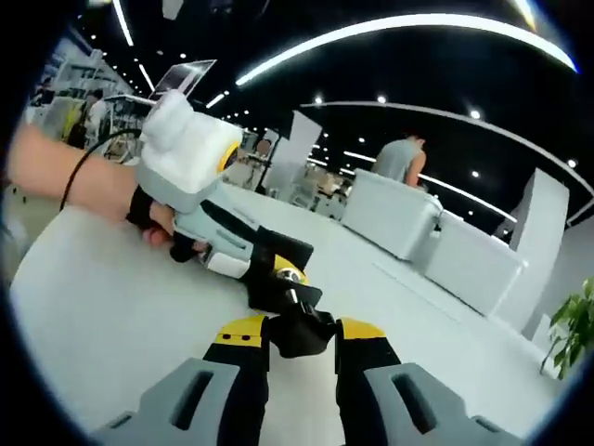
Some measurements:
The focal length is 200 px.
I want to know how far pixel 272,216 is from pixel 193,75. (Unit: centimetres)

65.4

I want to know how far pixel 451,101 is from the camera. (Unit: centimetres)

184.3

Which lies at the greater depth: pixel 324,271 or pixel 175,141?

pixel 324,271

